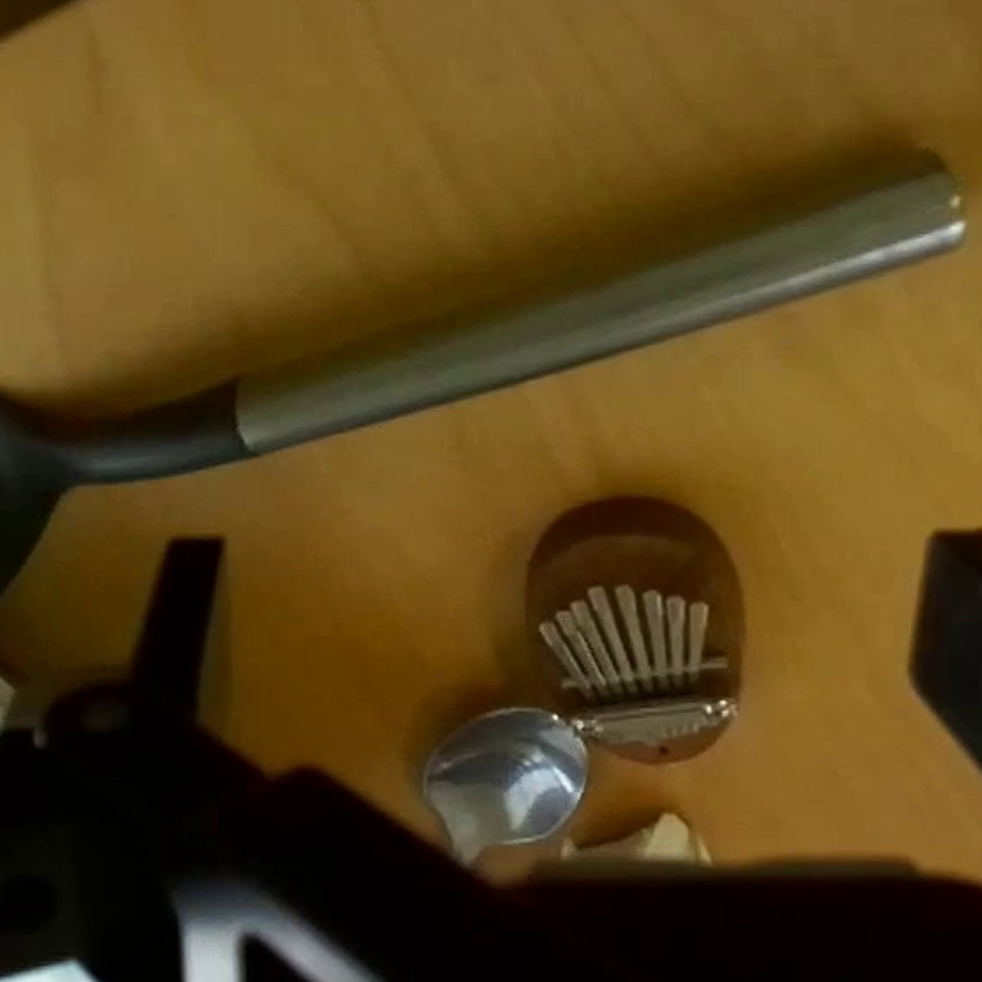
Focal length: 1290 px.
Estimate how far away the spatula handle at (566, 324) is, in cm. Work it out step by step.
Actual size: about 15.6 cm
Opposite edges: (238, 426), (959, 203)
Size in the image = sqrt((959 - 238)^2 + (426 - 203)^2) = 755 px
Distance from the camera = focal length * actual size / size in the image = 1290 * 15.6 / 755 = 26.7 cm
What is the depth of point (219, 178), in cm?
30.2
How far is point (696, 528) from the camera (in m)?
0.31
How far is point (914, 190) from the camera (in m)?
0.26
